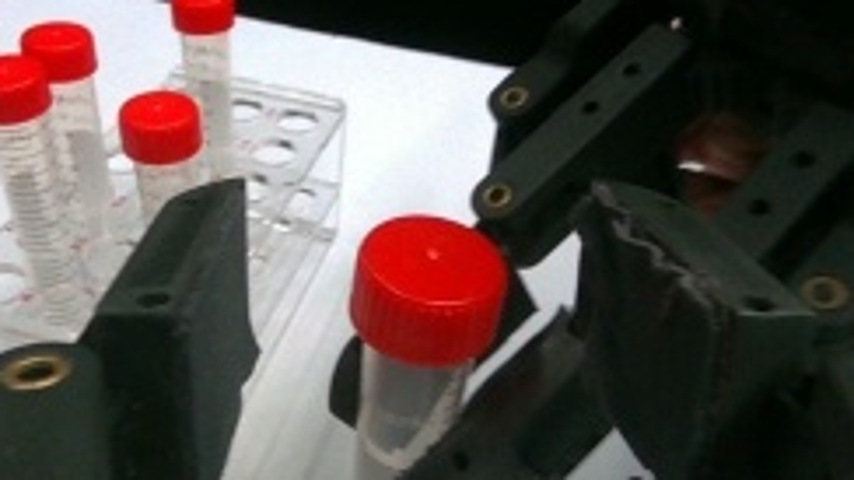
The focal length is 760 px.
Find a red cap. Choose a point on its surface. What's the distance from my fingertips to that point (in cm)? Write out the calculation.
Where the fingertips would meet: at (411, 265), depth ≈ 11.4 cm
Red cap: at (432, 264), depth ≈ 10.3 cm
Ahead = object depth - fingertip depth = 10.3 - 11.4 = -1.1 cm
Right of the fingertips ≈ 0.2 cm
Down from the fingertips ≈ -0.1 cm
Total distance = sqrt(ahead^2 + right^2 + down^2) = sqrt((-1.1)^2 + 0.2^2 + (-0.1)^2) = 1.1 cm
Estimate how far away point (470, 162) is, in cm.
41.1
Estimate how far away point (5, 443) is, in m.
0.060
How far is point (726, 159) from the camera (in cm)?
16.6
